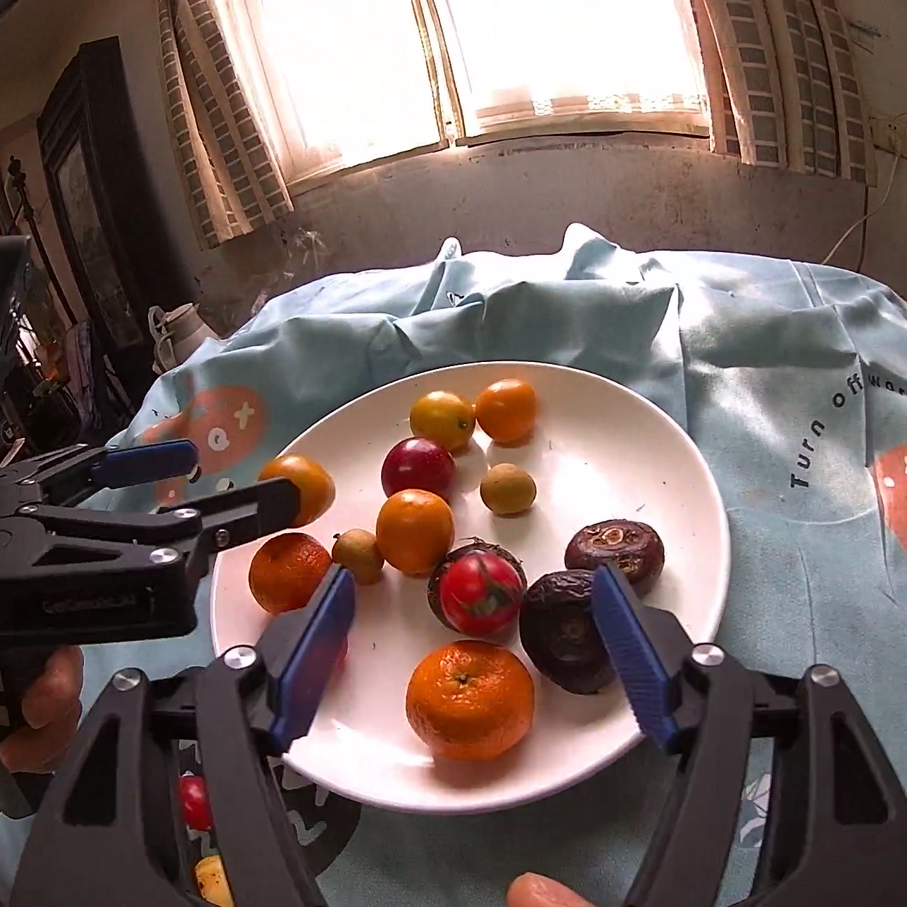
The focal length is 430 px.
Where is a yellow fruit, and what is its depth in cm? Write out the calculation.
Location: (441, 417)
Opposite edges: (413, 405), (473, 432)
Span in pixels = √((473 − 413)² + (432 − 405)²) = 66 px
Actual span ≈ 3.9 cm
Distance from the camera = focal length × actual span ÷ span in pixels = 430 × 3.9 ÷ 66 = 25.4 cm
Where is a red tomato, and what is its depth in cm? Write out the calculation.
Location: (480, 589)
Opposite edges: (443, 611), (517, 574)
Span in pixels = √((517 − 443)² + (611 − 574)²) = 83 px
Actual span ≈ 3.5 cm
Distance from the camera = focal length × actual span ÷ span in pixels = 430 × 3.5 ÷ 83 = 18.1 cm
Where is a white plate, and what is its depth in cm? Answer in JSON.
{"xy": [601, 455], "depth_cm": 23.6}
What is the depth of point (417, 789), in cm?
11.5
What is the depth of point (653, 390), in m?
0.26
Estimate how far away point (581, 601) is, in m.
0.14
